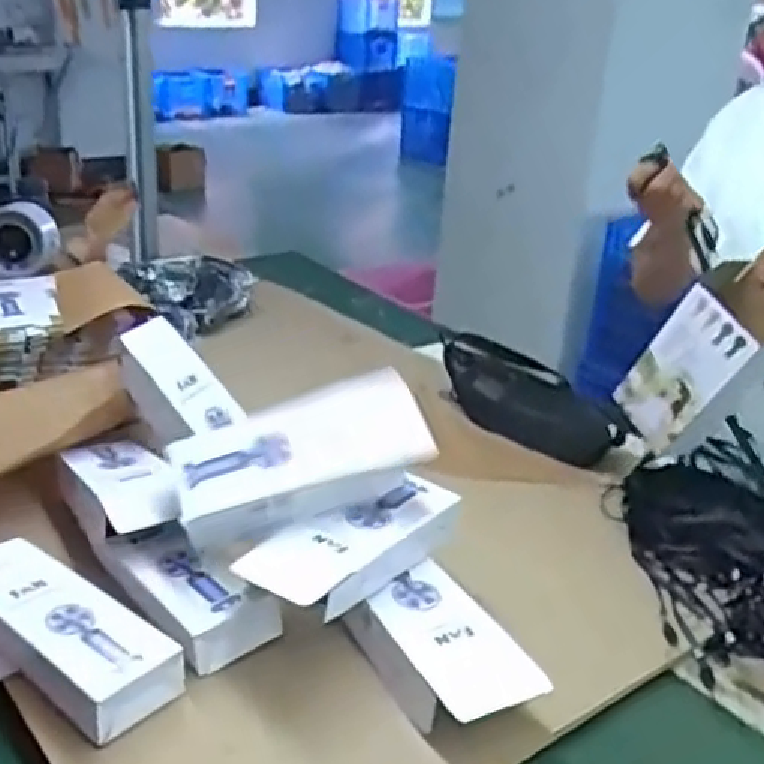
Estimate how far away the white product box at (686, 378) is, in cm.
104.7
